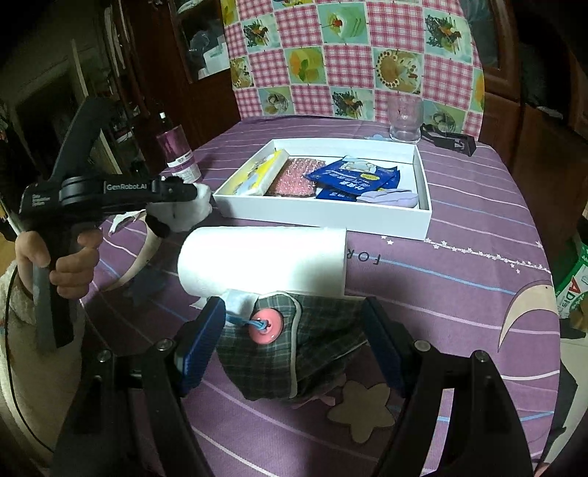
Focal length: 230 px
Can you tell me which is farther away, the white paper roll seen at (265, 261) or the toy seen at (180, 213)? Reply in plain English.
The toy is farther.
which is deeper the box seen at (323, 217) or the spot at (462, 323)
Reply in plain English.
Farther: the box seen at (323, 217)
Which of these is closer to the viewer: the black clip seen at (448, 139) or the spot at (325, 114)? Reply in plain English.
The nearer one is the black clip seen at (448, 139).
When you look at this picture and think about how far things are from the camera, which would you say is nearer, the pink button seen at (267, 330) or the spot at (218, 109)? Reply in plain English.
It looks like the pink button seen at (267, 330) is nearer.
